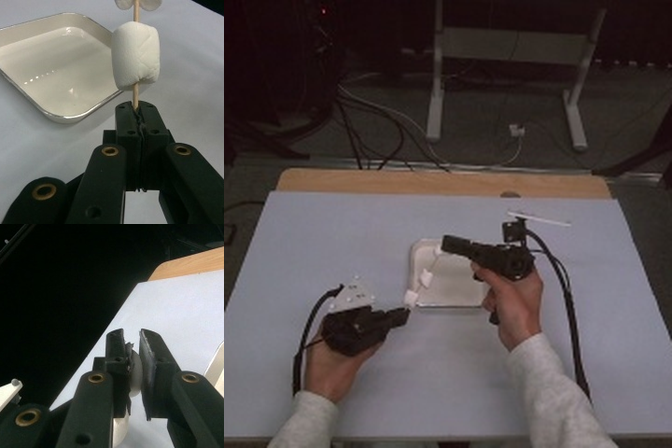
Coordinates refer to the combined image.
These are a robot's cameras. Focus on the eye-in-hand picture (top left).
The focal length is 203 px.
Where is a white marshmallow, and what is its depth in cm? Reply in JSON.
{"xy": [134, 56], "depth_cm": 9.7}
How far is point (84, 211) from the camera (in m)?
0.05
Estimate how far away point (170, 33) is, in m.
0.35
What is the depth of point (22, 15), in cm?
29.1
